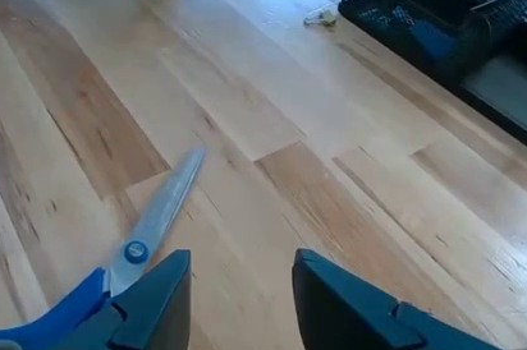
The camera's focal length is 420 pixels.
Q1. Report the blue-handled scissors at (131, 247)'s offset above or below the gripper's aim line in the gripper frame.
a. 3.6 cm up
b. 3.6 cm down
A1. b

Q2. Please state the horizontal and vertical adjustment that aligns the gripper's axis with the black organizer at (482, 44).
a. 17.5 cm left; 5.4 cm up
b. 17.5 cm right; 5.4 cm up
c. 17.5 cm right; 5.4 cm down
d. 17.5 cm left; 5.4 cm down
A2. b

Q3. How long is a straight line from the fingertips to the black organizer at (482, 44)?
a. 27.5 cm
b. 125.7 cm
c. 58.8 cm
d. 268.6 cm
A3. a

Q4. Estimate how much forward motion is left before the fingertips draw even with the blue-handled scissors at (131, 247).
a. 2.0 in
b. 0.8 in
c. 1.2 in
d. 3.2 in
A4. d

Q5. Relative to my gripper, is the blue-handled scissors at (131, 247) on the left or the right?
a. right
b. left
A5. b

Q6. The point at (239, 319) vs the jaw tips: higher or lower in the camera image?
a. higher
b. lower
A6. b

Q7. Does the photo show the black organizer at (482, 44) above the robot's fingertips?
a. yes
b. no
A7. a

